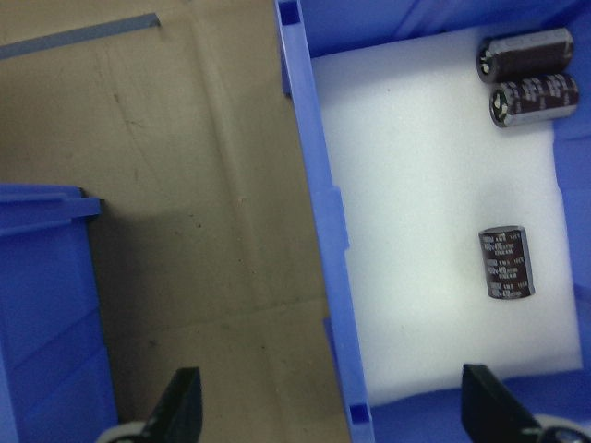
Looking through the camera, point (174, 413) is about 114mm away.
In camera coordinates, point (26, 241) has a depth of 241mm.
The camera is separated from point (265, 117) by 323mm.
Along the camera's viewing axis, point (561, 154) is 303mm out.
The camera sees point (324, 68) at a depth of 302mm.
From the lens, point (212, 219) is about 329mm away.
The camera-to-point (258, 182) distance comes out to 327mm.
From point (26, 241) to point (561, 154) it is 352mm.
